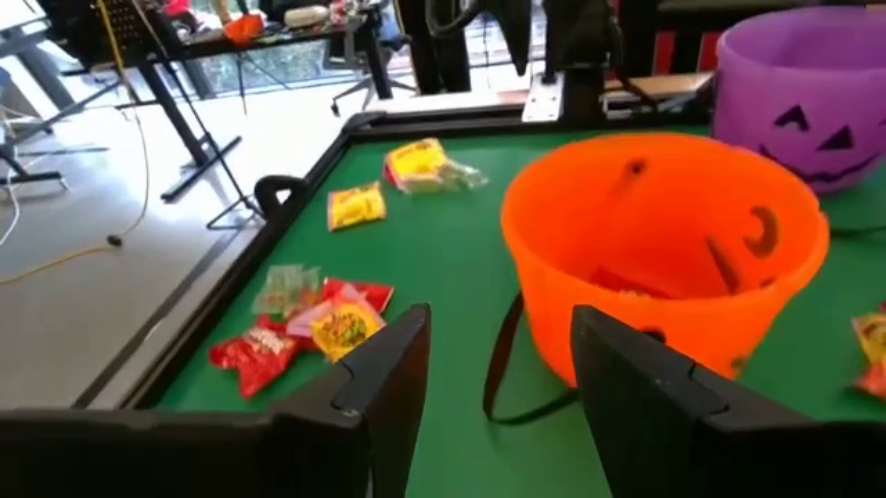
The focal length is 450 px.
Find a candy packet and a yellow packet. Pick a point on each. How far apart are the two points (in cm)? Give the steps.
Candy packet: at (420, 170), depth ≈ 59.2 cm
Yellow packet: at (355, 206), depth ≈ 56.2 cm
Offset across the image ≈ 9.4 cm
Depth offset = 59.2 − 56.2 = 3.0 cm
Distance = √(offset across the image² + depth offset²) = √(9.4² + 3.0²) = 9.9 cm
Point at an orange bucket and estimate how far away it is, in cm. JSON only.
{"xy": [666, 228], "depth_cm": 36.1}
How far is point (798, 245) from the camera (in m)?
0.253
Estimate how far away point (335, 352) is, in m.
0.378
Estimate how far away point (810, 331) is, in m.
0.336
